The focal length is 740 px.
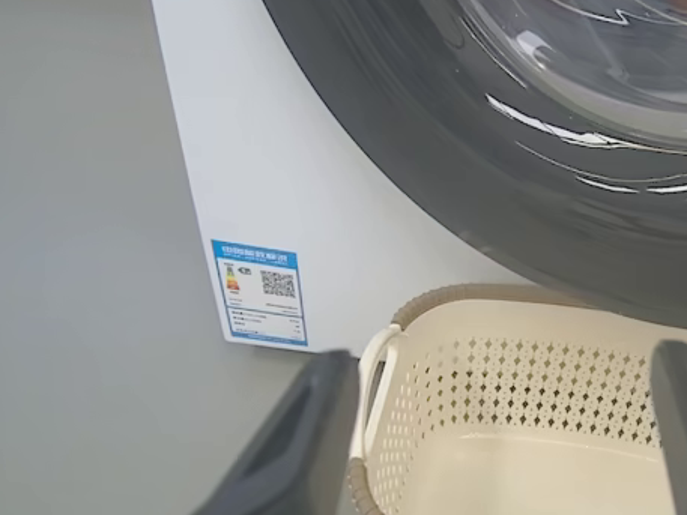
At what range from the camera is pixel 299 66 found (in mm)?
421

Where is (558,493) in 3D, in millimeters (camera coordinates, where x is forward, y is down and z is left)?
(547, 183, -163)

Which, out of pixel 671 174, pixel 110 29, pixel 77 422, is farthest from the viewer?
pixel 110 29

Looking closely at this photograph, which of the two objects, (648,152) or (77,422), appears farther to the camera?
(77,422)

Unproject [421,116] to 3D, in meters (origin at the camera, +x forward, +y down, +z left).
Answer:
(0.419, -0.081, -0.045)

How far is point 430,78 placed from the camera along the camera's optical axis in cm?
40.9

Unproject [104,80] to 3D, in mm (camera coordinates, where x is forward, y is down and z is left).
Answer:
(952, -212, 275)

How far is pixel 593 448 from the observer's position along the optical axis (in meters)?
0.57

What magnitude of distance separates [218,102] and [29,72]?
1.838ft

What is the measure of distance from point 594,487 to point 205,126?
1.274 feet

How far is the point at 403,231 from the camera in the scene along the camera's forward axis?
52.6 cm

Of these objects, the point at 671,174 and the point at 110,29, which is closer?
the point at 671,174

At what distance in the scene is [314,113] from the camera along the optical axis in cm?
47.8

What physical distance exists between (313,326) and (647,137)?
12.75 inches

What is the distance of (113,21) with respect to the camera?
3.413ft

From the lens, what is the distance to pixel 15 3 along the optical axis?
3.491 feet

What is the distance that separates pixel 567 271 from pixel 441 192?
0.09 meters

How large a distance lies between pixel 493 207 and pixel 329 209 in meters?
0.15

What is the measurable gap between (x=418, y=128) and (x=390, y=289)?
17.5 cm

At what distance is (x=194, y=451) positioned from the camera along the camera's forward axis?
599mm

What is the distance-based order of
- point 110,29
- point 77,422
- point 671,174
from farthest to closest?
point 110,29 → point 77,422 → point 671,174

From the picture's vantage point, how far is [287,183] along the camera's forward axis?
0.52 metres

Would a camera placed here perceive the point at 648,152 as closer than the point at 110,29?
Yes
